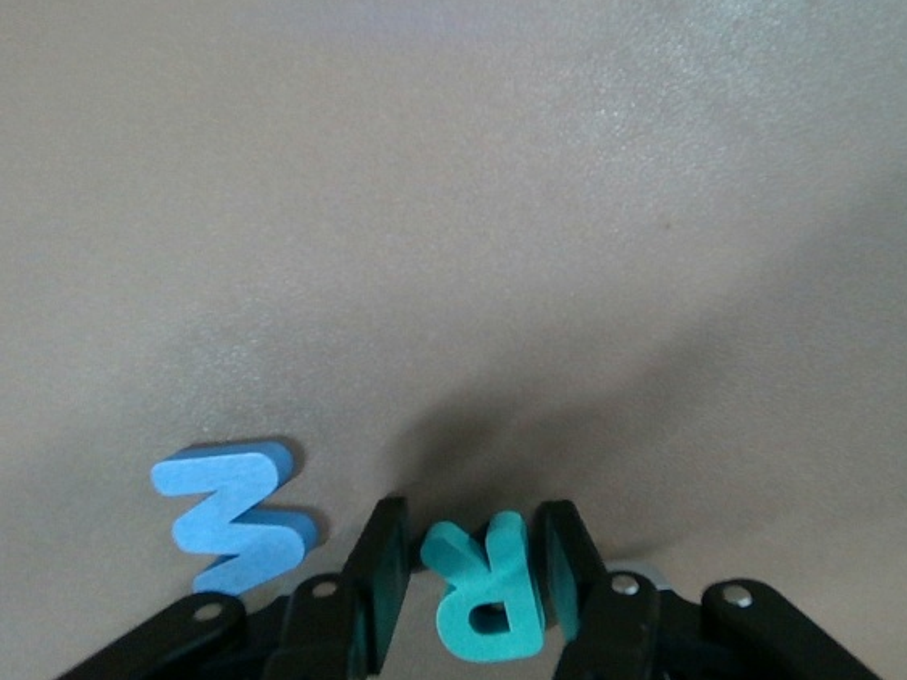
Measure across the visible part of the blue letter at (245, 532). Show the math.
Actual span ≈ 3.5 cm
Endpoints: (214, 449), (264, 580)
Span in the image = sqrt((264 - 214)^2 + (580 - 449)^2) = 140 px
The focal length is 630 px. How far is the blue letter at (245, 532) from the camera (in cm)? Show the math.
Distance from the camera = focal length * actual span / span in the image = 630 * 3.5 / 140 = 15.8 cm
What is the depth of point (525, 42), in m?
0.14
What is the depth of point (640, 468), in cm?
15.0
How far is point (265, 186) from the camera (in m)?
0.15
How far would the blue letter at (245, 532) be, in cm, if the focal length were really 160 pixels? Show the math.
Distance from the camera = focal length * actual span / span in the image = 160 * 3.5 / 140 = 4.0 cm
